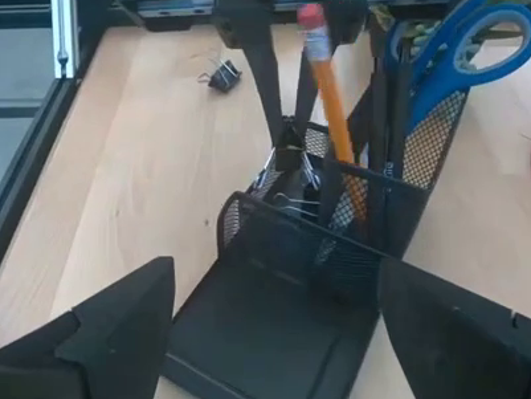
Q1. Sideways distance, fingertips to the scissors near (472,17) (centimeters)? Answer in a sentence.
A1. Seen from the wrist camera, the scissors near (472,17) is offset from the fingertips by 11.9 centimeters to the right.

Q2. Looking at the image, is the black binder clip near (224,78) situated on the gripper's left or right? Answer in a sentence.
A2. Relative to the end effector, the black binder clip near (224,78) falls on the left.

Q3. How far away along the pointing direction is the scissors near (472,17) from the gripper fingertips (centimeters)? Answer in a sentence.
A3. Along where the gripper points, the separation between its tips and the scissors near (472,17) is 16.7 centimeters.

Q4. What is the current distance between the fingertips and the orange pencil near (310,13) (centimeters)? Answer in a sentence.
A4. The separation between the fingertips and the orange pencil near (310,13) measures 15.5 centimeters.

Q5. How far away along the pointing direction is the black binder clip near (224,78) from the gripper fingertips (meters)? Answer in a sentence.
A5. Ignoring sideways offset, the black binder clip near (224,78) is ahead of the fingertips along the tool axis by 0.341 meters.

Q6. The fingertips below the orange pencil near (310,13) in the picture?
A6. Yes.

